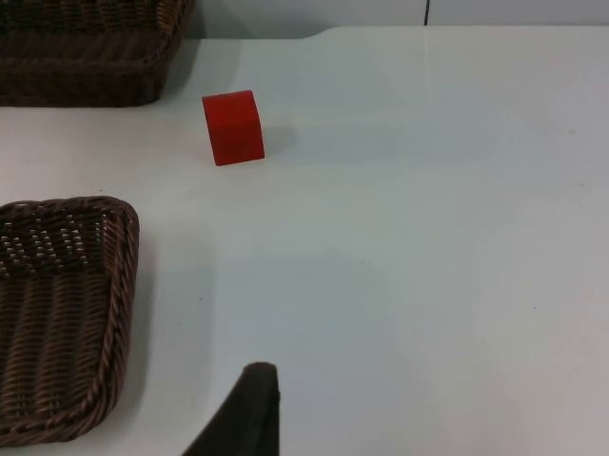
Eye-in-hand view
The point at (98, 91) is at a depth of 608 mm.
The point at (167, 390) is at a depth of 416 mm.
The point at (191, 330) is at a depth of 448 mm.
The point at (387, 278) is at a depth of 470 mm.
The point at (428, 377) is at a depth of 413 mm.
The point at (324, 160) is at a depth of 567 mm.
